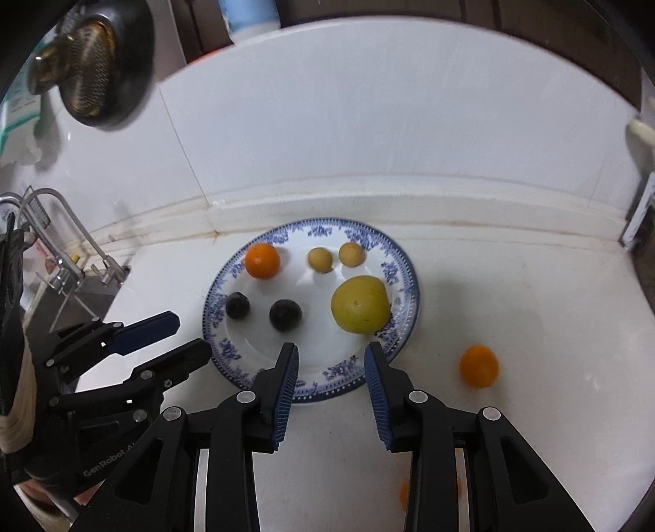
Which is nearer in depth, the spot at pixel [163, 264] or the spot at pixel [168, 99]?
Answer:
The spot at pixel [168, 99].
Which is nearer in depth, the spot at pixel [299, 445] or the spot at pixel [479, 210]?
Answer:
The spot at pixel [299, 445].
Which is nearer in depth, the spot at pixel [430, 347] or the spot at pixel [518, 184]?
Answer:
The spot at pixel [430, 347].
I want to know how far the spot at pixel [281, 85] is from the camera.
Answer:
About 19.7 cm.
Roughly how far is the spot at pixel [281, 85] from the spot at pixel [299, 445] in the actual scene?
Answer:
About 32.9 cm.
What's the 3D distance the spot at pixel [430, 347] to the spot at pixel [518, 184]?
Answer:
About 23.9 cm.
